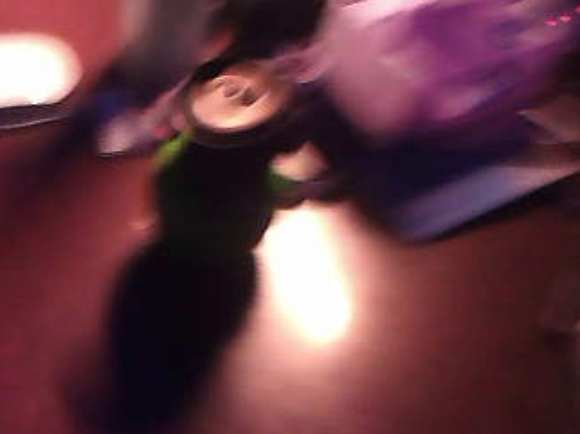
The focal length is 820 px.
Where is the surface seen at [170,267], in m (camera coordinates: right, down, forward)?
(-0.070, 0.029, 0.478)

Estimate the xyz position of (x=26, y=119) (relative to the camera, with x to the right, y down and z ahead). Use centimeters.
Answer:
(-17.9, -6.6, 54.2)

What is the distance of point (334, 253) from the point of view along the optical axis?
50.5cm

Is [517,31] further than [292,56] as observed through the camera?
No

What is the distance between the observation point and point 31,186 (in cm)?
50.5

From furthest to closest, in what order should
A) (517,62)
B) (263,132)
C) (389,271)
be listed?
(517,62) → (389,271) → (263,132)

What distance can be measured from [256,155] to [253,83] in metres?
0.04

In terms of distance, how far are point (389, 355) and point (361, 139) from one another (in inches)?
6.26

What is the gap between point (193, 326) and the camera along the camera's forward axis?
17.86 inches

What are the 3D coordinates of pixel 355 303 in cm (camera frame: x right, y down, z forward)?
(3.8, 5.0, 48.1)

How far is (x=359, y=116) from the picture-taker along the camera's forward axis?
1.787ft

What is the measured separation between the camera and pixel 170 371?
43.2 centimetres

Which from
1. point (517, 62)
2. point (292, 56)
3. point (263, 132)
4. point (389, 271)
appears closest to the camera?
point (263, 132)

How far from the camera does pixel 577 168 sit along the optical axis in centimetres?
58.3

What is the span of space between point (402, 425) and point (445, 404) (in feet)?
0.09

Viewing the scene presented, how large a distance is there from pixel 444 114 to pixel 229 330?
197 mm

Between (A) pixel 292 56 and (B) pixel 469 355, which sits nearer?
(B) pixel 469 355

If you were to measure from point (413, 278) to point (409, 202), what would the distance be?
57 mm

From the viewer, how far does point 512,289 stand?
1.660ft

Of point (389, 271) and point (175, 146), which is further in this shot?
point (389, 271)

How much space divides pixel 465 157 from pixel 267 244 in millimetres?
156

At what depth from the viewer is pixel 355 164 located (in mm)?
549

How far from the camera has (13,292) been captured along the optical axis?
1.476 feet
